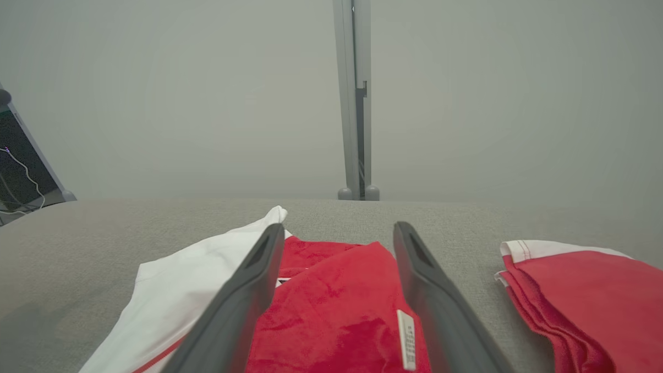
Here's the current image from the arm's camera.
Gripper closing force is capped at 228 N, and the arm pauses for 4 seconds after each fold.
What's the distance between point (149,56) and the spot at (349,91), in cm?
Straight line: 48.5 cm.
Compare the depth of the spot at (349,91) and point (73,275). Which is farther?
The spot at (349,91).
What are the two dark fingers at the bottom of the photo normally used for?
They are used to grip and pick up objects.
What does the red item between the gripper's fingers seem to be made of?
Soft fabric
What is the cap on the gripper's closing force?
The gripper's closing force is capped at 228 N.
What's the distance to point (149,56) from the camera position, in cm?
Depth: 66.7 cm.
What's the depth of point (302,215) in this frame, in cm?
Somewhere near 39.8 cm.
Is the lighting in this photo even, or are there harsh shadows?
The lighting is soft and fairly even, with no harsh shadows.
